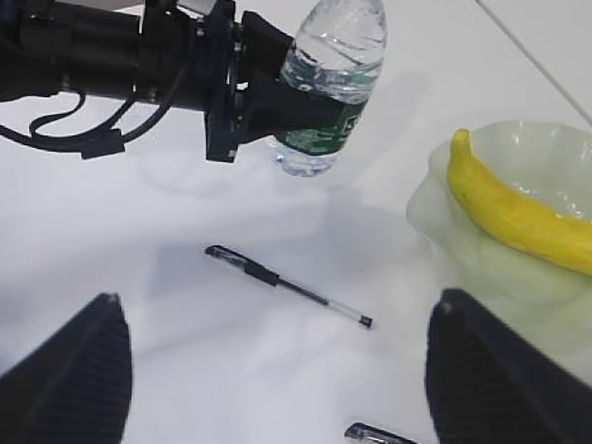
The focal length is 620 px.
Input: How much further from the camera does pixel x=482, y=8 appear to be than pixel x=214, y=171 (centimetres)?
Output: 15.7 cm
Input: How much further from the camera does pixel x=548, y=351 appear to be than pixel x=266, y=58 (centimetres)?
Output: 8.4 cm
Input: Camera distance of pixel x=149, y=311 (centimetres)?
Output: 51.3 cm
